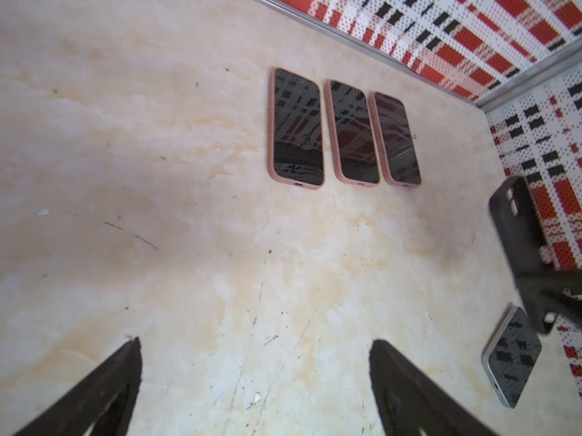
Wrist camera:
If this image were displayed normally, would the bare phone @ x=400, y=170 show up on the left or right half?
Right.

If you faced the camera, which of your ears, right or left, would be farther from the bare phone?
Right.

